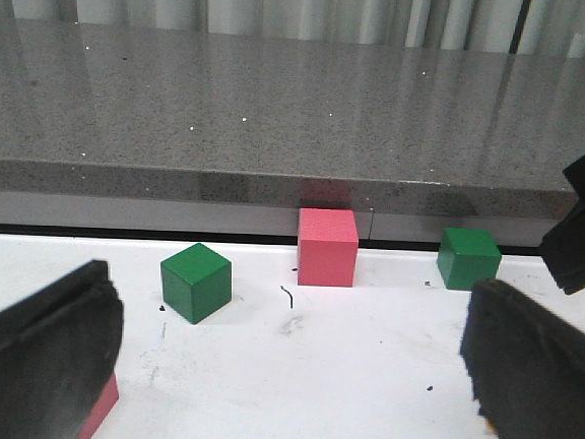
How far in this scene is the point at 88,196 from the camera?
0.559 metres

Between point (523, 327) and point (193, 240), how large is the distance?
53.6 centimetres

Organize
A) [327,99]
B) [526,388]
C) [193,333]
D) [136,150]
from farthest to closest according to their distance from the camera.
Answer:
[327,99] → [136,150] → [193,333] → [526,388]

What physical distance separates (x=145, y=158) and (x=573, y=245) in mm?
430

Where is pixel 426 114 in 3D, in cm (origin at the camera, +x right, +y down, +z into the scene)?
(19.6, -15.4, 72.0)

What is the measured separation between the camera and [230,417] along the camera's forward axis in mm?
400

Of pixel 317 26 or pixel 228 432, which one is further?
pixel 317 26

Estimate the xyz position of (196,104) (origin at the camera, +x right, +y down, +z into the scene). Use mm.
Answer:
(-135, -162, 696)

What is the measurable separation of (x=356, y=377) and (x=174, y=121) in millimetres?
391

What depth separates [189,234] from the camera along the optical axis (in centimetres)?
59.2

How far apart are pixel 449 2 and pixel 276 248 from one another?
0.767 m

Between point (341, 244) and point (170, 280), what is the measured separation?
16.9 cm

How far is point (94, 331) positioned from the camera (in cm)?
9.3

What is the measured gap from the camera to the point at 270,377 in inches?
17.00

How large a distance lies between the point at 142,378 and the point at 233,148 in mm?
271

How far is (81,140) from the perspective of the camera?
0.578 m

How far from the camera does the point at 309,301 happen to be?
0.514 metres

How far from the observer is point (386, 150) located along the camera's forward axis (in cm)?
60.4

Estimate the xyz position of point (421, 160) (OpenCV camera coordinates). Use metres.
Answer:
(0.154, -0.071, 0.588)

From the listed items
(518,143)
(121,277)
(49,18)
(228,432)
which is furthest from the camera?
(49,18)

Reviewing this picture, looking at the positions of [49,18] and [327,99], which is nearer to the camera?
[327,99]

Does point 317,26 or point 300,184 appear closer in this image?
point 300,184

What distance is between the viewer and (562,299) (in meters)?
0.536
